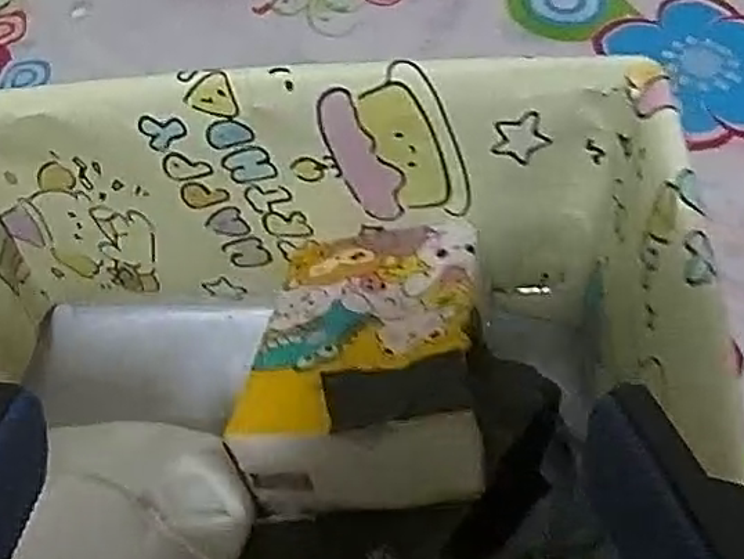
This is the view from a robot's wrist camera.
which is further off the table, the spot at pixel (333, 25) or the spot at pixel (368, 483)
the spot at pixel (368, 483)

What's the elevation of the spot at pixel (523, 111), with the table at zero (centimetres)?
8.8 centimeters

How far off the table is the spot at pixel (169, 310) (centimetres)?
1.6 centimeters

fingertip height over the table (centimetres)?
10.7 centimeters

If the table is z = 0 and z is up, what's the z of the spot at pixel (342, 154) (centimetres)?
7.7 centimeters

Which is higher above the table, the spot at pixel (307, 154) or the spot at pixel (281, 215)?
the spot at pixel (307, 154)

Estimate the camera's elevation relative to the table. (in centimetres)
22.6 centimeters

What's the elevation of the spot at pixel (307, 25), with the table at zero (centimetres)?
0.0 centimeters

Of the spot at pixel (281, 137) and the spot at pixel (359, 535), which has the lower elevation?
the spot at pixel (359, 535)

